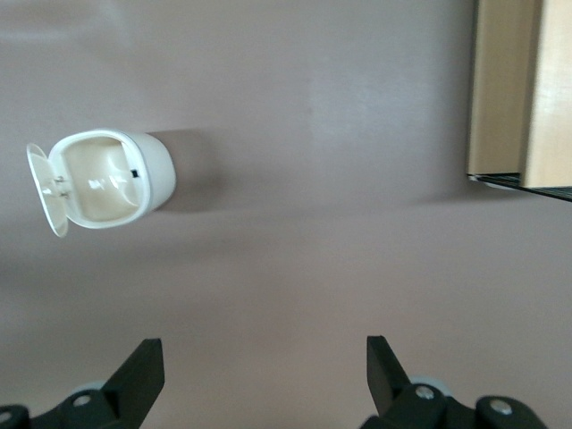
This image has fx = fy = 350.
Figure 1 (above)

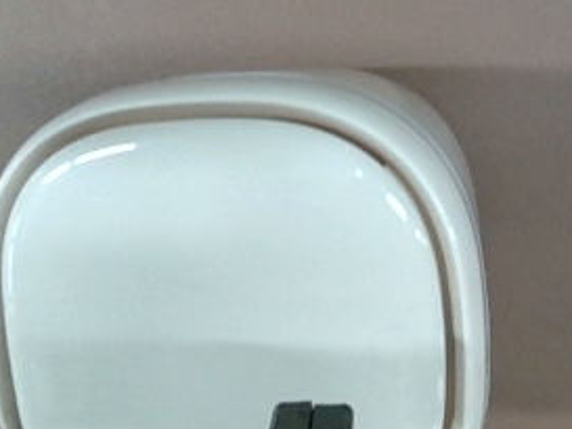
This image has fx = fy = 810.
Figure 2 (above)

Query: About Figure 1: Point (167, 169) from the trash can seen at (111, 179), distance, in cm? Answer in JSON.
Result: {"answer_cm": 8.5}
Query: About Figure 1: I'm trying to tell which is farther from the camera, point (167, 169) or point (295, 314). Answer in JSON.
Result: {"answer": "point (295, 314)"}
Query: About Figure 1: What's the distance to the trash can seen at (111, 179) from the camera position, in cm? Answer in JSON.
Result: {"answer_cm": 49.1}
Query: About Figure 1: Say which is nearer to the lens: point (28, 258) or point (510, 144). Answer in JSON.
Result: {"answer": "point (510, 144)"}
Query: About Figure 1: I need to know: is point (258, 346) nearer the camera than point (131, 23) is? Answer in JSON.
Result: {"answer": false}
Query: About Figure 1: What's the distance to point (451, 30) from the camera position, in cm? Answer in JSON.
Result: {"answer_cm": 52.7}
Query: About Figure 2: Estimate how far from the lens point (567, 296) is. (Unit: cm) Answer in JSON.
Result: {"answer_cm": 31.8}
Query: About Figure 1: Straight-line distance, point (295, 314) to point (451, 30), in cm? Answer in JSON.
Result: {"answer_cm": 53.9}
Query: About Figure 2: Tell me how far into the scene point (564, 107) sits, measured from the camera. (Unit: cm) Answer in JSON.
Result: {"answer_cm": 30.2}
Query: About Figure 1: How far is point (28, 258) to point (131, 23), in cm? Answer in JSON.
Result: {"answer_cm": 45.8}
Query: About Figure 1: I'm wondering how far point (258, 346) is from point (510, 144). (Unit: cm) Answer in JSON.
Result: {"answer_cm": 55.7}
